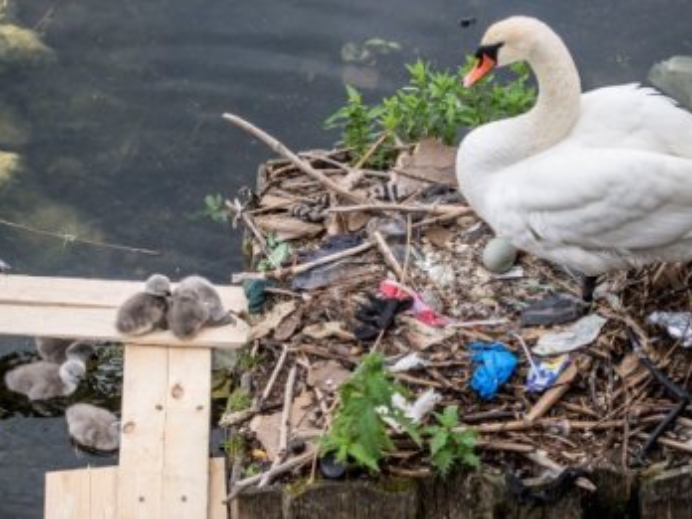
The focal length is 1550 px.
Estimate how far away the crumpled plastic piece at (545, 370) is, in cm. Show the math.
Edges: (526, 383), (568, 361)
True span ≈ 19.4 cm
Span in pixels = √((568 − 526)² + (383 − 361)²) = 47 px
Distance from the camera = focal length × true span ÷ span in pixels = 1550 × 19.4 ÷ 47 = 639.8 cm
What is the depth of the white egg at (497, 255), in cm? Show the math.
Edges: (508, 241), (489, 271)
True span ≈ 15.6 cm
Span in pixels = √((508 − 489)² + (271 − 241)²) = 36 px
Distance from the camera = focal length × true span ÷ span in pixels = 1550 × 15.6 ÷ 36 = 671.7 cm
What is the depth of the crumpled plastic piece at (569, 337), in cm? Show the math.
Edges: (532, 351), (607, 321)
True span ≈ 33.7 cm
Span in pixels = √((607 − 532)² + (351 − 321)²) = 81 px
Distance from the camera = focal length × true span ÷ span in pixels = 1550 × 33.7 ÷ 81 = 644.9 cm
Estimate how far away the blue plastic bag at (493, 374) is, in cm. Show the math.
Edges: (487, 342), (487, 399)
True span ≈ 23.3 cm
Span in pixels = 399 − 342 = 57 px
Distance from the camera = focal length × true span ÷ span in pixels = 1550 × 23.3 ÷ 57 = 633.6 cm
